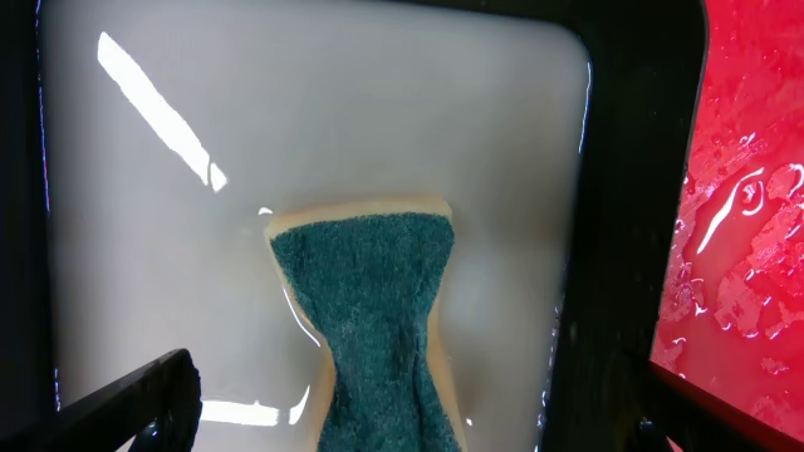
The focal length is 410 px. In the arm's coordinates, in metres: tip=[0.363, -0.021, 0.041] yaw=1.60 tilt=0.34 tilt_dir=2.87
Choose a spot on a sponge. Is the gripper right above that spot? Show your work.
Sponge: at (361, 251)
Where the gripper would land: (390, 324)
Gap right in the picture ≈ -0.009 m
Gap up in the picture ≈ 0.022 m
Picture right, in the arm's axes = (cos(yaw), sin(yaw)) = (cos(1.60), sin(1.60)) = (-0.029, 1.000)
Picture up, in the arm's axes = (-sin(yaw), cos(yaw)) = (-1.000, -0.029)
Move = gap right × picture right + gap up × picture up = -0.009 × (-0.029, 1.000) + 0.022 × (-1.000, -0.029) = (-0.022, -0.010) m
New position = tip + move = (0.363, -0.021) + (-0.022, -0.010) = (0.341, -0.031) m
Length of the move = √((-0.022)² + (-0.010)²) = 0.024 m
Lined up (within 0.02 m)? 0.024 ≥ 0.02, so no
